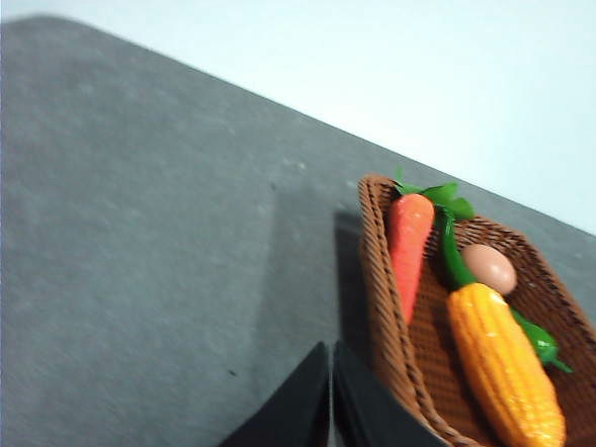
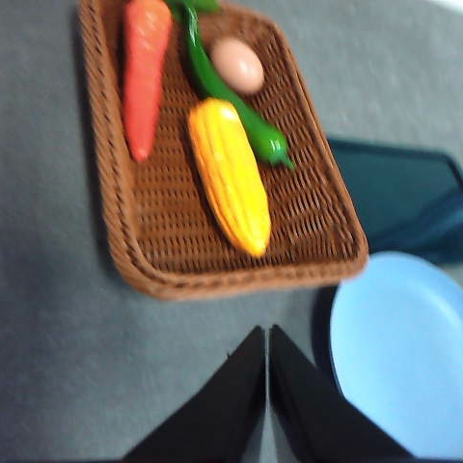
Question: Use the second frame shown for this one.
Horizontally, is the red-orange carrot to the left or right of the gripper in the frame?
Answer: left

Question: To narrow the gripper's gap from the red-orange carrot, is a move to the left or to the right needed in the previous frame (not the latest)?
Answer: right

